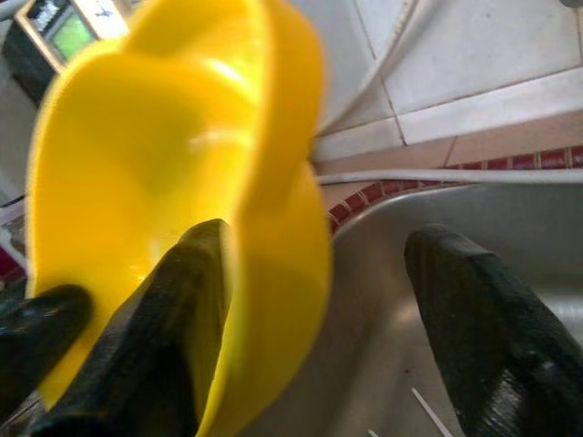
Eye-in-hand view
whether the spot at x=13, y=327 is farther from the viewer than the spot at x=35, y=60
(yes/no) no
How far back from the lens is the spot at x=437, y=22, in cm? about 32.9 centimetres
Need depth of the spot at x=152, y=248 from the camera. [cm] about 15.9 centimetres
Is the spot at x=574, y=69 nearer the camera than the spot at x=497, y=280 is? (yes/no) no
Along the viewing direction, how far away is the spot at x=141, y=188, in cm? about 14.8 centimetres
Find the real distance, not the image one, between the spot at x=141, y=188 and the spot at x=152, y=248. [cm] about 2.8 centimetres
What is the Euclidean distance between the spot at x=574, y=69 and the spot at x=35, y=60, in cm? about 50.4 centimetres
